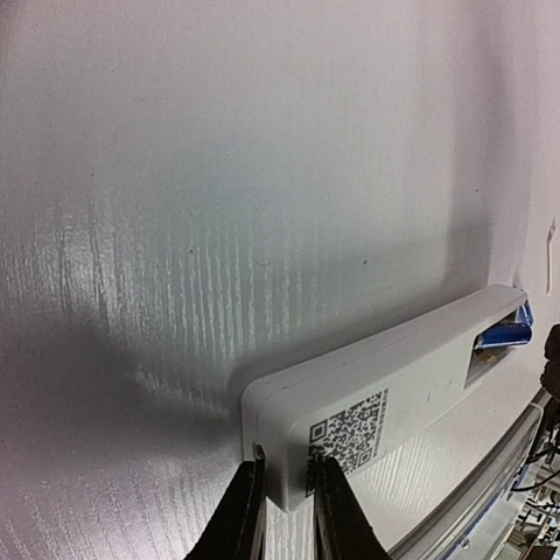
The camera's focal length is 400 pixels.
Question: From the wrist camera's point of view, how high or low is the QR code relative to the gripper's aim?
Answer: Up 1 cm.

